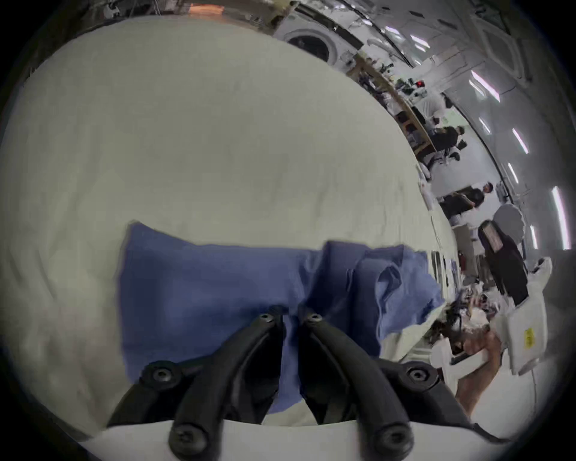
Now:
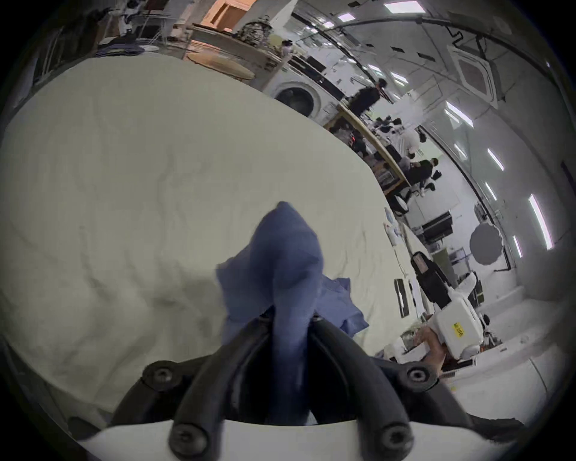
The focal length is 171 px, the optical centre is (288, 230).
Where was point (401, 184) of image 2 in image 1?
[426, 148]
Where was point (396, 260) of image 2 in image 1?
[432, 228]
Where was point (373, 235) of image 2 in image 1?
[410, 192]
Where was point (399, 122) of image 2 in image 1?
[422, 84]
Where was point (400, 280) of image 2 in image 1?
[437, 253]
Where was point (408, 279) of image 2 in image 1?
[442, 253]
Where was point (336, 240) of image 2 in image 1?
[372, 188]
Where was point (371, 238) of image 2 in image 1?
[409, 195]
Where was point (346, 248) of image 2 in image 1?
[384, 202]
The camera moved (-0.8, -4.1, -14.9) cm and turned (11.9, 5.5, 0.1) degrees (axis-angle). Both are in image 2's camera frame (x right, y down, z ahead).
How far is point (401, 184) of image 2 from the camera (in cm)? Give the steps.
Same point in image 1: (426, 148)
Lens distortion: too large to triangulate
Depth by eye ≈ 312.3 cm
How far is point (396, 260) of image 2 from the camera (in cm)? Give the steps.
Same point in image 1: (432, 228)
Lens distortion: too large to triangulate
Depth by eye ≈ 67.5 cm
